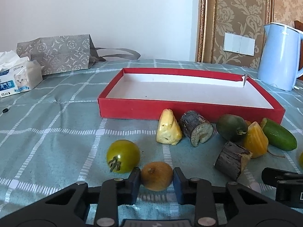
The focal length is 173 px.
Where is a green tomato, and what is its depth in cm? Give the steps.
Location: (123, 156)
Opposite edges: (106, 156), (140, 156)
Apparent span = 140 - 106 = 34 px
Actual span ≈ 3.3 cm
Distance from the camera = focal length * actual span / apparent span = 173 * 3.3 / 34 = 16.8 cm
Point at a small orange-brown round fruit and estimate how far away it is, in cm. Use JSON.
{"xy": [156, 176], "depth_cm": 13.6}
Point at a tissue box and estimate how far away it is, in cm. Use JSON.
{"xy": [18, 78], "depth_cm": 34.7}
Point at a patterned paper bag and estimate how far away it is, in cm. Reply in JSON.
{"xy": [59, 53], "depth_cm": 45.6}
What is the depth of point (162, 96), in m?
0.330
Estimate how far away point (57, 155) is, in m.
0.187
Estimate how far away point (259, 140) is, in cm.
18.0
